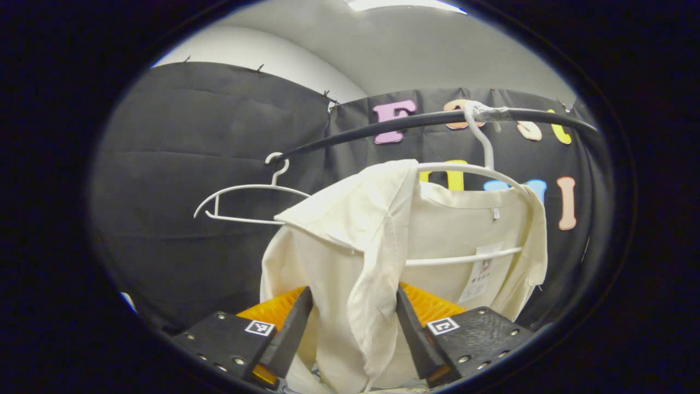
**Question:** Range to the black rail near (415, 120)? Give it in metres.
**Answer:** 0.200

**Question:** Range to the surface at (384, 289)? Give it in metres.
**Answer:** 0.098

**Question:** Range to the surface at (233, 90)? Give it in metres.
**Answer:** 0.717

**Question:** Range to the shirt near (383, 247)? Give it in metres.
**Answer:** 0.104

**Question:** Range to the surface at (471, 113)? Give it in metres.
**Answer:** 0.134

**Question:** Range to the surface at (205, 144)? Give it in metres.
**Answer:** 0.623

